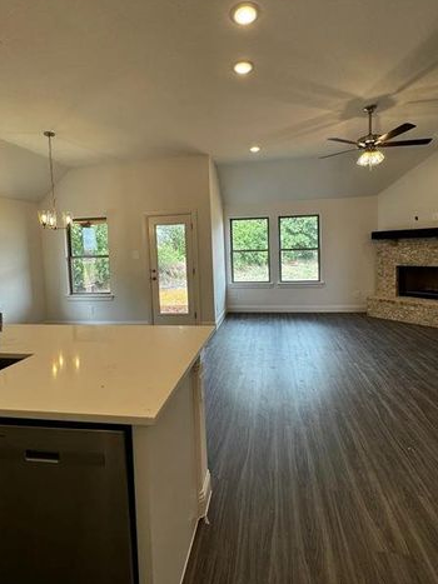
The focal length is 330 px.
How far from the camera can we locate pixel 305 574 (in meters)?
1.59

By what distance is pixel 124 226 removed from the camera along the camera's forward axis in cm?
575

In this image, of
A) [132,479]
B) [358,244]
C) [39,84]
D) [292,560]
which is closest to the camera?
[132,479]

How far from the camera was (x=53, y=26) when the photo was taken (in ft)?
6.77

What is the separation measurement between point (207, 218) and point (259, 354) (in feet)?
7.80

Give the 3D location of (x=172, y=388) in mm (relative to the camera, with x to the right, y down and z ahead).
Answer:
(-171, 344, 1238)

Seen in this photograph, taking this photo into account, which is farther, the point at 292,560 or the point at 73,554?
the point at 292,560

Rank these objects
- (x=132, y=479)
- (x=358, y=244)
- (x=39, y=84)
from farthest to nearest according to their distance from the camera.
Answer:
1. (x=358, y=244)
2. (x=39, y=84)
3. (x=132, y=479)

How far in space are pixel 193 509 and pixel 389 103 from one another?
4189mm

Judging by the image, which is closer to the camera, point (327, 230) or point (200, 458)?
point (200, 458)

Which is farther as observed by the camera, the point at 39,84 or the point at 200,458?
the point at 39,84

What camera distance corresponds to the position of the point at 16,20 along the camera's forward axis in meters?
2.00

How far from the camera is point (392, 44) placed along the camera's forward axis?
2.40 meters

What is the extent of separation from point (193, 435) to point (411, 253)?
18.8ft

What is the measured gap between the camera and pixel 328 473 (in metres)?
2.21

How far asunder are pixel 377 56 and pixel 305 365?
319cm

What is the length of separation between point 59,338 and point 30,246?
15.6 ft

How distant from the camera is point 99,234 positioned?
6.00 m

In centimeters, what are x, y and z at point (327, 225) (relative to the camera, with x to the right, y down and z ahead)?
(221, -138, 665)

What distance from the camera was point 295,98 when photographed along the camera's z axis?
3320 millimetres

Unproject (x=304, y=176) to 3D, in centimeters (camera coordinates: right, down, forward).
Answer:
(164, -222, 614)

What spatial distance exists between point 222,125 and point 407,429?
12.2 ft

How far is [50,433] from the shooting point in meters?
1.13
